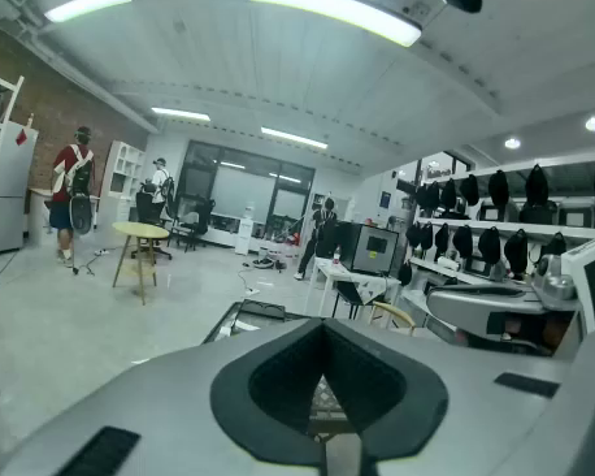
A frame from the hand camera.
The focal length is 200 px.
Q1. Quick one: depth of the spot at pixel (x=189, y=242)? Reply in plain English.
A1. The camera is 4.25 m from the spot at pixel (x=189, y=242).

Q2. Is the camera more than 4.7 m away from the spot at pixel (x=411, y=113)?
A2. Nope.

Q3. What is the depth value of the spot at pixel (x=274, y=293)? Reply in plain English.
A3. I'd say 2.84 m.

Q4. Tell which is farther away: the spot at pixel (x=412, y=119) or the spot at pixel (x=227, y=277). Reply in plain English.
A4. I'd go with the spot at pixel (x=227, y=277).

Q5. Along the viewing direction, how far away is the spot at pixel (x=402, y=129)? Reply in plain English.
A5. It's 2.52 m away.

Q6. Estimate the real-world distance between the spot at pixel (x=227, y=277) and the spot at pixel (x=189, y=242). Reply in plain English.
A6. Somewhere around 1.91 m.

